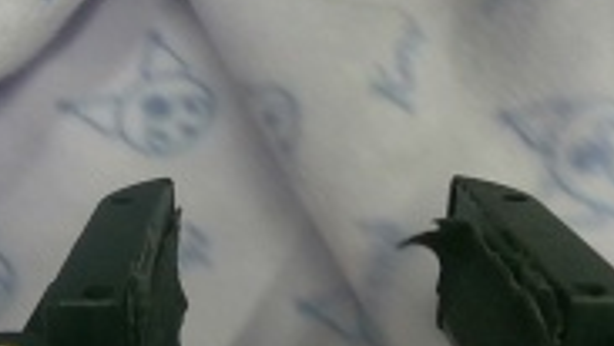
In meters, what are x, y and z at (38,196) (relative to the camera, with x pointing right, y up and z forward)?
(-0.052, -0.005, 0.138)

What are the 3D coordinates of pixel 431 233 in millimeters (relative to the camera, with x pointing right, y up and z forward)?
(18, -9, 108)

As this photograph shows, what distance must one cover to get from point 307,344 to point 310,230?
0.075ft

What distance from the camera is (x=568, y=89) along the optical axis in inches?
5.39

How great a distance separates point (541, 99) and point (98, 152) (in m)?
0.08

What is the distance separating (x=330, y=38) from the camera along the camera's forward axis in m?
0.13

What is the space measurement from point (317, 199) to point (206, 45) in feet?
0.18

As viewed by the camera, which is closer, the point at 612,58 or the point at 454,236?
the point at 454,236

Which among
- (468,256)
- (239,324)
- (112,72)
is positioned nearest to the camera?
(468,256)

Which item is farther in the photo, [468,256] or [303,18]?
[303,18]

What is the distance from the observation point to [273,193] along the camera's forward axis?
0.468 ft

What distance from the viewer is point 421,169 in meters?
0.12

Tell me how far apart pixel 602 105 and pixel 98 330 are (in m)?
0.10

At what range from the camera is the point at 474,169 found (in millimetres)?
120

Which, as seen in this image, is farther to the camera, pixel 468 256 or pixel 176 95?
pixel 176 95

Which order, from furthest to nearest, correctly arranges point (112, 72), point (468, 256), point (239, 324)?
point (112, 72)
point (239, 324)
point (468, 256)

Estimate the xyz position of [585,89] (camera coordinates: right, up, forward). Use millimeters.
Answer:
(51, 15, 139)

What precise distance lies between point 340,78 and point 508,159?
31 mm

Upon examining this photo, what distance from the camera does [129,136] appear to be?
146 mm

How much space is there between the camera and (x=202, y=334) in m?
0.13

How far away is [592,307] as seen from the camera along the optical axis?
0.07 m

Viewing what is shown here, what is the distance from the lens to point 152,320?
8.2 centimetres

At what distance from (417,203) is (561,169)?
0.03 meters
